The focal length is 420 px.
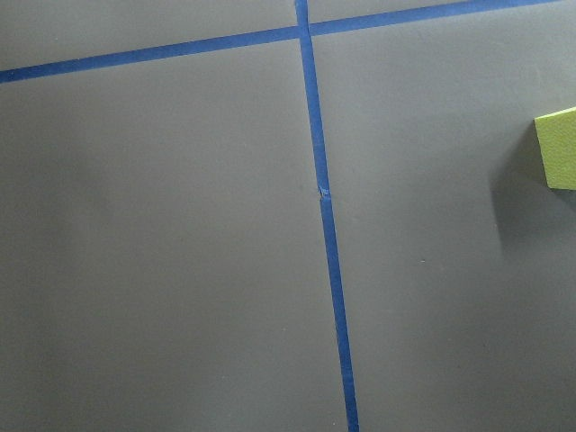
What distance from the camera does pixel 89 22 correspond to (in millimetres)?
341

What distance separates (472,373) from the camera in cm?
36.7

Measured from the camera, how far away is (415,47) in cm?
34.0

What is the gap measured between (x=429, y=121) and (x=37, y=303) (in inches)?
14.61

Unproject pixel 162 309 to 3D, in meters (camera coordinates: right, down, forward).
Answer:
(-0.110, 0.079, 0.365)

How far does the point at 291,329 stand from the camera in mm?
365

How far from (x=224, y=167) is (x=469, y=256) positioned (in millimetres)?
221

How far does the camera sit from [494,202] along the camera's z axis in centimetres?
35.2

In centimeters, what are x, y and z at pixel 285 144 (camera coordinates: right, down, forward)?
(-0.2, -6.2, 34.9)

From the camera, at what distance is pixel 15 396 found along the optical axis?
375mm

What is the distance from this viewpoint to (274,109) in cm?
34.6

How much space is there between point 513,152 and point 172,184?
286mm

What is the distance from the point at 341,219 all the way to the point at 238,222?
88mm

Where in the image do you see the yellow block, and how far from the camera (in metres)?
[558, 148], 0.322 metres

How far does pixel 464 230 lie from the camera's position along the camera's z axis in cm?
35.5
